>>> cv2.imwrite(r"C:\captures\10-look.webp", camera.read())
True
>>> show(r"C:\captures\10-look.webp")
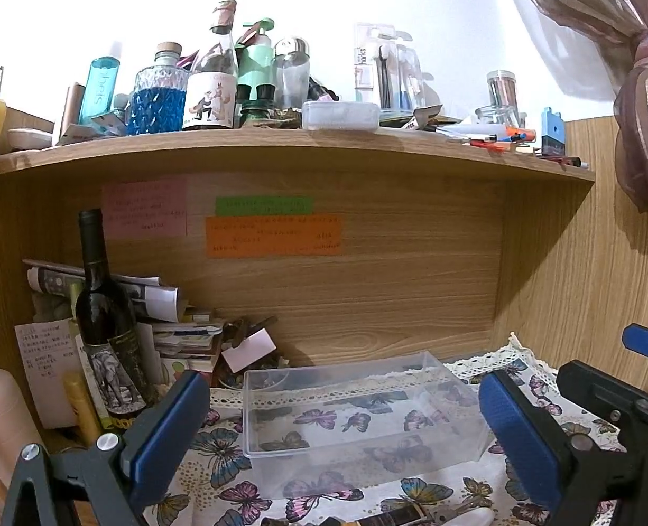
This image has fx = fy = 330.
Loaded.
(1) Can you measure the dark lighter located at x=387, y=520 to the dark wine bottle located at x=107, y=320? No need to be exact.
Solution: Roughly 34 centimetres in a straight line.
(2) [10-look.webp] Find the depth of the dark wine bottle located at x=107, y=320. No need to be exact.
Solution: About 28 centimetres from the camera.
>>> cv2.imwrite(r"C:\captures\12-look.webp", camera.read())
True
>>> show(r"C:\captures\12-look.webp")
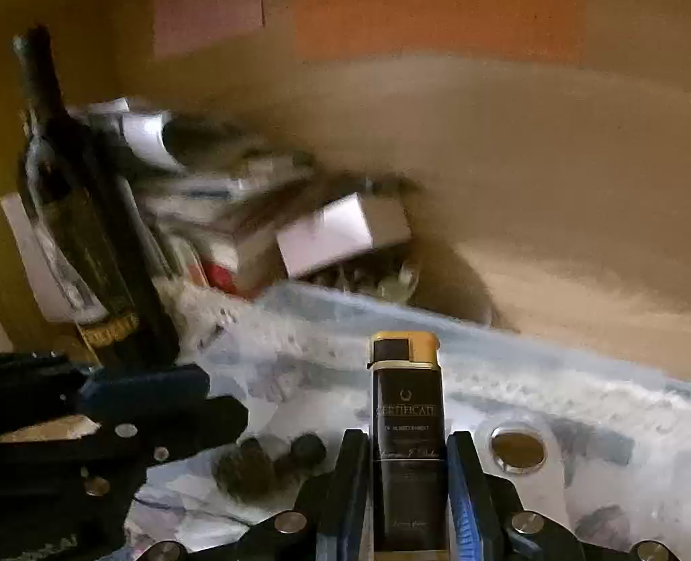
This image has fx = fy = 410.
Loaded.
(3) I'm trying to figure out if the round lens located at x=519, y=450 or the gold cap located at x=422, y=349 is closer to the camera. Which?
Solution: The nearer one is the gold cap.
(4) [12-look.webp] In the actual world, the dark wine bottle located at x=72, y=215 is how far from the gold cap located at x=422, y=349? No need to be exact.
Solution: They're about 25 centimetres apart.
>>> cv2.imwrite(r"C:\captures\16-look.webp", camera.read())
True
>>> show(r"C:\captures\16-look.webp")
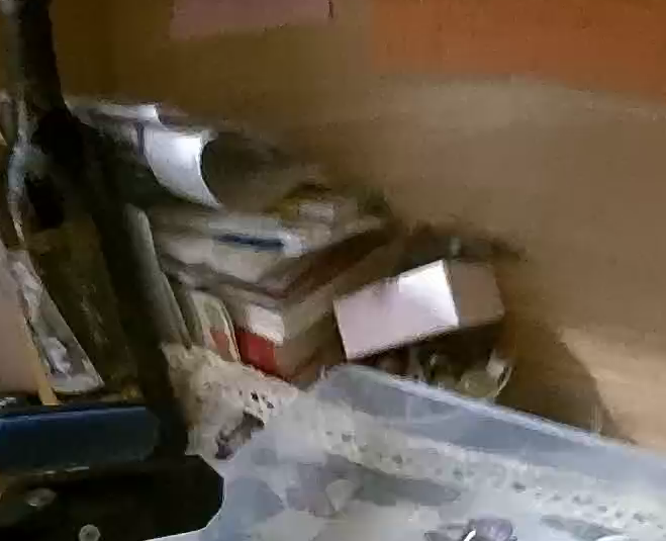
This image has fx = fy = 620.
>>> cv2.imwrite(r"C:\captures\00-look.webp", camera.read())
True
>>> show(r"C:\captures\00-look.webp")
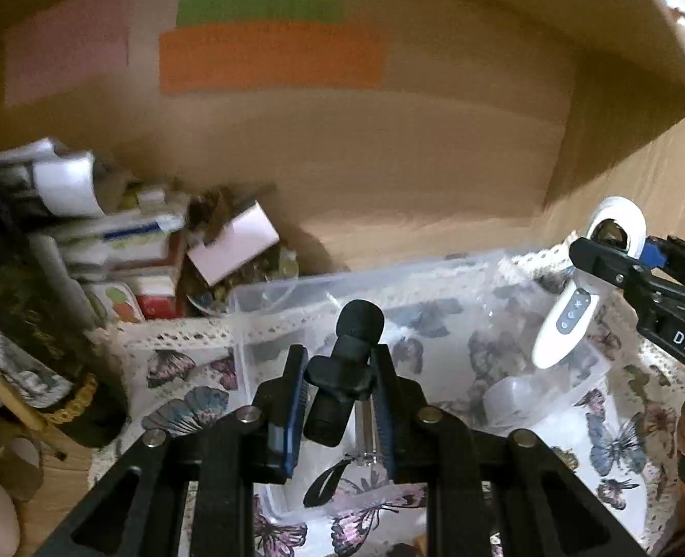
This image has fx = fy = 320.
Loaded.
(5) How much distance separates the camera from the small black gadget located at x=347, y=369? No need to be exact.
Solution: 11 centimetres.
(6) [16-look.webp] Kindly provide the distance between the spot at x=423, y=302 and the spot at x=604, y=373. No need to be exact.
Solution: Close to 13 centimetres.
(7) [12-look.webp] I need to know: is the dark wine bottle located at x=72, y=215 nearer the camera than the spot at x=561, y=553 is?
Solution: no
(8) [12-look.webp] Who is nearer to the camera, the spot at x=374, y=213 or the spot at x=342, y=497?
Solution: It's the spot at x=342, y=497.
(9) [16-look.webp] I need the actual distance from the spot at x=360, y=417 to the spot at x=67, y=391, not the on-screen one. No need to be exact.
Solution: roughly 17 centimetres
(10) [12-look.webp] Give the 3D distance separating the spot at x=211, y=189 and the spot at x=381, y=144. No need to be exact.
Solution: They're about 13 centimetres apart.
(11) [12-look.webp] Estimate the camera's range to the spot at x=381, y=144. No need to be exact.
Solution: It's about 30 centimetres away.
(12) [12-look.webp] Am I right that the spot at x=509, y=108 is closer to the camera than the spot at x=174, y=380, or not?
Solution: no
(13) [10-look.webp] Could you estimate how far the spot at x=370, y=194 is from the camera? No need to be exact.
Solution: The spot at x=370, y=194 sits about 50 centimetres away.
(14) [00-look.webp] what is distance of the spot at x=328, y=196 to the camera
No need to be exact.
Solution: Roughly 33 centimetres from the viewpoint.
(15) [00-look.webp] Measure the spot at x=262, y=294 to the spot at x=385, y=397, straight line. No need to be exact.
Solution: Around 16 centimetres, point to point.
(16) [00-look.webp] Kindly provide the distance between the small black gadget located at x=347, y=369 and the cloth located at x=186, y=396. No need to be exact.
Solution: Roughly 17 centimetres.
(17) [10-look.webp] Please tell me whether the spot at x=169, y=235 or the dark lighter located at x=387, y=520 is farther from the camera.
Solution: That's the spot at x=169, y=235.
